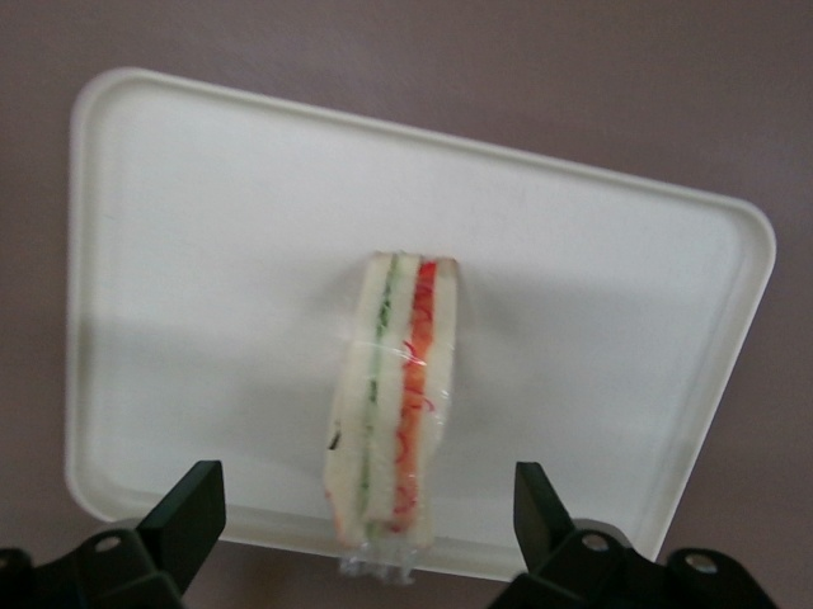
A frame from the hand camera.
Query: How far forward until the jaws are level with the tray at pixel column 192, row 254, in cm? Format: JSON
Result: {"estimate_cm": 12.2}
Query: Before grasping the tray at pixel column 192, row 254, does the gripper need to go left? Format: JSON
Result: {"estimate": true}
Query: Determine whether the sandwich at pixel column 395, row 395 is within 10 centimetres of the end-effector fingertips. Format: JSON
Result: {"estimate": true}
